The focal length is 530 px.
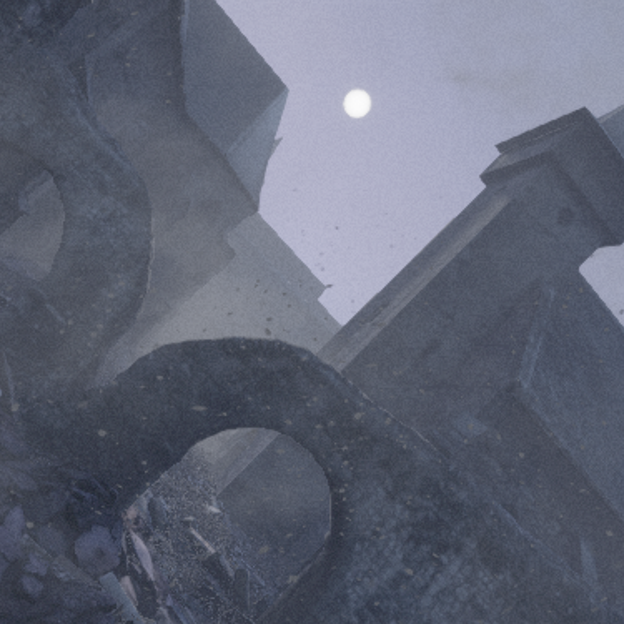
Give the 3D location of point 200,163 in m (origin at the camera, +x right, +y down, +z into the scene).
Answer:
(-4.10, -5.49, 19.43)

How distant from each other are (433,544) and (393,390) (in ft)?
21.9

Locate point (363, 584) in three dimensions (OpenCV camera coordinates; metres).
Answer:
(0.79, 4.14, 8.26)

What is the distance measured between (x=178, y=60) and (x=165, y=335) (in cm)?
2161

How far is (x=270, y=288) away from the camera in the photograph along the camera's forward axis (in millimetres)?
39356

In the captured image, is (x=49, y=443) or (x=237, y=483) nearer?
(x=49, y=443)

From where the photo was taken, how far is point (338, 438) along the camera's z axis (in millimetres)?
8221

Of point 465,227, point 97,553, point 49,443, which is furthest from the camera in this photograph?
point 465,227

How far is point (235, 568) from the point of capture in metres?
10.3

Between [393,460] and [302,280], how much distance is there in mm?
45356

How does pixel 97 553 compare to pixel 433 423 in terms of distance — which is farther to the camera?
pixel 433 423

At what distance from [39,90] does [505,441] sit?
12.3 m

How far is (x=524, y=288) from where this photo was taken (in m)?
15.9

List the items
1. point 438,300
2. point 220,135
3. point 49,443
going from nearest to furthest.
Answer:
point 49,443 → point 438,300 → point 220,135

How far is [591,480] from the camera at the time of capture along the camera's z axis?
42.5ft

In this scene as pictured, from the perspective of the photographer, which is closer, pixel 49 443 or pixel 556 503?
pixel 49 443

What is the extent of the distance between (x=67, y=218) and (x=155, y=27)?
20.5 ft

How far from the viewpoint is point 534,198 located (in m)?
15.9

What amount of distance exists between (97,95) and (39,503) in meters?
10.5

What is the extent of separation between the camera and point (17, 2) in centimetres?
596

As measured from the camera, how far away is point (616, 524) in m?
14.0

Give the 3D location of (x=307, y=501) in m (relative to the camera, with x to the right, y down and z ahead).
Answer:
(-0.13, 5.07, 14.48)

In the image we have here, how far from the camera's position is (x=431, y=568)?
8.49 m
